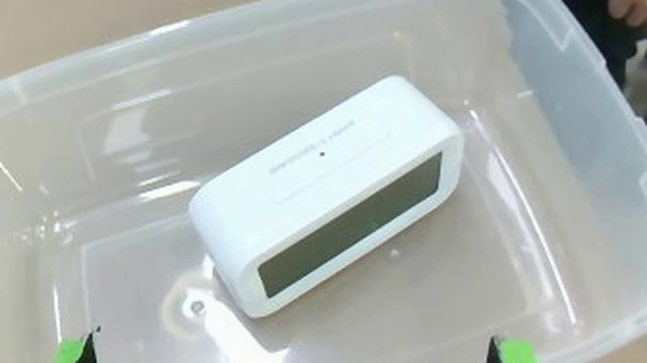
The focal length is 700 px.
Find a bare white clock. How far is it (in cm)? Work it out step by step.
Position in the image: (329, 194)
Endpoints: (215, 263), (453, 120)
Apparent size = √((453 − 215)² + (263 − 120)²) = 278 px
Actual size ≈ 13.3 cm
Distance = focal length × actual size / apparent size = 700 × 13.3 / 278 = 33.5 cm
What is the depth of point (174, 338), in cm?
36.5
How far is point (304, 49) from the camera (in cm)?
36.4
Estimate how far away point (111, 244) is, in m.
0.400
